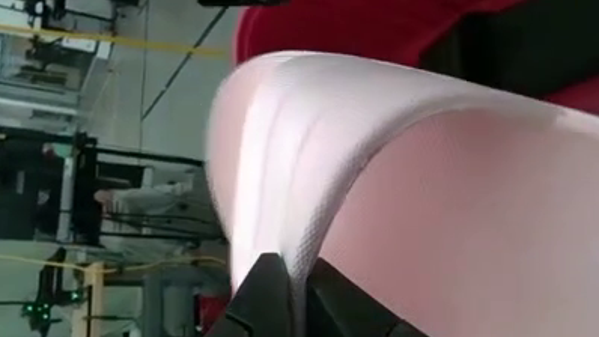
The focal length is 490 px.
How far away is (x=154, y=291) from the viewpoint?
8.921 ft

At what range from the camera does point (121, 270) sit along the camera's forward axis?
2.582 metres

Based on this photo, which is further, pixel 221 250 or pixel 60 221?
pixel 221 250

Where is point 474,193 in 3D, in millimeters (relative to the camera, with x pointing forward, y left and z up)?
(141, -49, -7)

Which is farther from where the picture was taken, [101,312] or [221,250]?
[221,250]

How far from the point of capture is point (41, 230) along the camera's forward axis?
97.60 inches

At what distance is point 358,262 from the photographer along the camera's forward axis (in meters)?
0.138

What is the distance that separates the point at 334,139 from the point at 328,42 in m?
0.499

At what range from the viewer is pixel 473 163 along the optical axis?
13.8 centimetres

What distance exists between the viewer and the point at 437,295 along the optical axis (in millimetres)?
141

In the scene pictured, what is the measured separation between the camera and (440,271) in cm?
14.2

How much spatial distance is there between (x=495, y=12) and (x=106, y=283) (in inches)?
99.08

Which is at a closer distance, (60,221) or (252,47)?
(252,47)

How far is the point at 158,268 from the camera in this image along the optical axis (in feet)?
9.166

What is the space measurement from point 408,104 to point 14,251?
3.534m

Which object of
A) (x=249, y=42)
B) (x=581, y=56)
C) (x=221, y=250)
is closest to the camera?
(x=581, y=56)

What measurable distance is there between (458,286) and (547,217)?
0.030m

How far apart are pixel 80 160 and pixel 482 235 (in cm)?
279.7

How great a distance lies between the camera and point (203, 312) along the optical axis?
2.631 m

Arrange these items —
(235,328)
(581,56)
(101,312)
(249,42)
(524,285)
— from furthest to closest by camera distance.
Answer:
(101,312)
(249,42)
(581,56)
(524,285)
(235,328)

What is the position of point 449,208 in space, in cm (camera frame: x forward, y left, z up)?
(14.2, -4.2, -1.1)

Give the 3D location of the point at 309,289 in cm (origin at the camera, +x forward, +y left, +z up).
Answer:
(8.9, -0.2, -2.2)

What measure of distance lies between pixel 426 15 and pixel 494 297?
455mm
